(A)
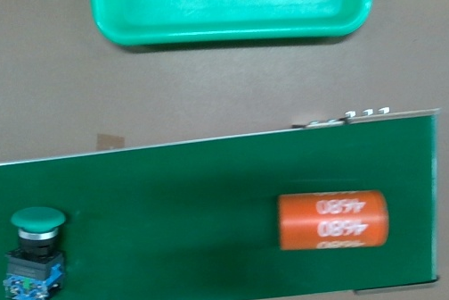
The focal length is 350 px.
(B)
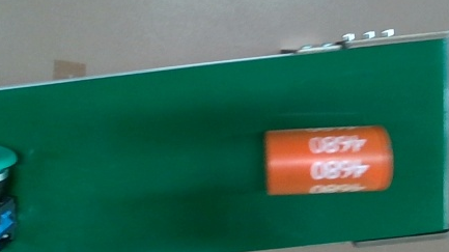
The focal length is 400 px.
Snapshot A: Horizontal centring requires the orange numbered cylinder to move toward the left.
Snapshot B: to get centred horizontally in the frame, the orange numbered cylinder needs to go left.
